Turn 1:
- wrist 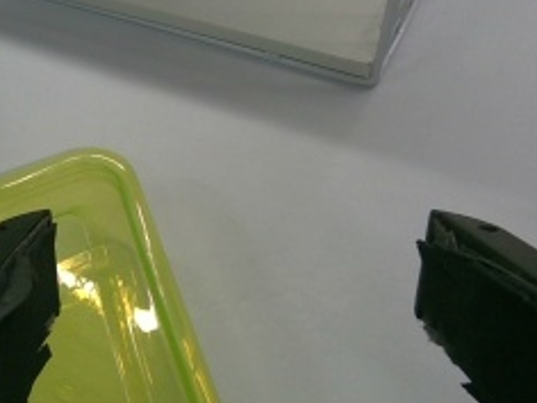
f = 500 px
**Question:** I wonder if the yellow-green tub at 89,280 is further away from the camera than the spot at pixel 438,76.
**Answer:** no

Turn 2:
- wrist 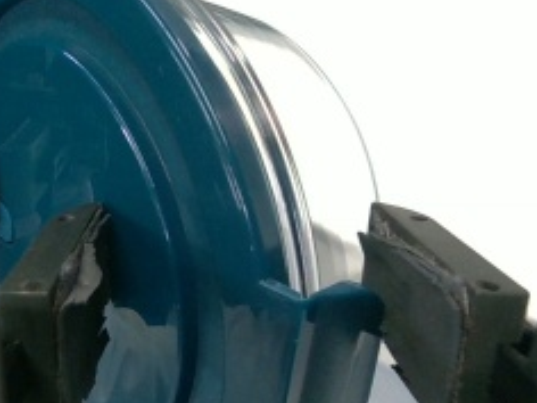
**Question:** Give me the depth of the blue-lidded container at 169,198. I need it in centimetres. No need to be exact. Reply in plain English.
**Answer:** The camera is 8 centimeters from the blue-lidded container at 169,198.

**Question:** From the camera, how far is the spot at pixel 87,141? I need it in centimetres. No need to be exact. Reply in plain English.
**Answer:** Looks like 9 centimeters.

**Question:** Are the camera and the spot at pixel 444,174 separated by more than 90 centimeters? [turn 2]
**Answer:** no

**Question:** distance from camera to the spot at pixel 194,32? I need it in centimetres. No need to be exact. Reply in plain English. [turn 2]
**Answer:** Somewhere near 8 centimeters.

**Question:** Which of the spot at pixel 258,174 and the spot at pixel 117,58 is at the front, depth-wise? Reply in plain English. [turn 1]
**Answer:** The spot at pixel 258,174, I think.

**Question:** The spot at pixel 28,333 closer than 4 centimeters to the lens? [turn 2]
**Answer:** no

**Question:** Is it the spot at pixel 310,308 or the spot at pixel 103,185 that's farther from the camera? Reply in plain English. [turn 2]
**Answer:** My answer is the spot at pixel 103,185.

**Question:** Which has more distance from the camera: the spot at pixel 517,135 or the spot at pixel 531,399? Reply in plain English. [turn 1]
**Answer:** the spot at pixel 517,135

